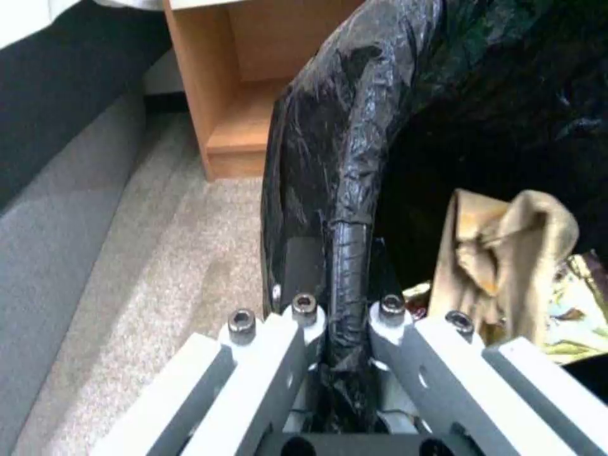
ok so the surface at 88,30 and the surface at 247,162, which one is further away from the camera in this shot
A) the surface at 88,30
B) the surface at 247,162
B
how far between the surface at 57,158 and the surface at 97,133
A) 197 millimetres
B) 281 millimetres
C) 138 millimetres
C
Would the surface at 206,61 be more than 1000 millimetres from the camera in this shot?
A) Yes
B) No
B
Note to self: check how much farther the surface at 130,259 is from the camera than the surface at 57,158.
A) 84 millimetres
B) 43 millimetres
A
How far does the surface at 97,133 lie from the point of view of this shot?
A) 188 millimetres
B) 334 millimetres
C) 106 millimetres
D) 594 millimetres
D
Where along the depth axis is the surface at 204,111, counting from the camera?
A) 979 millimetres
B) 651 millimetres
B
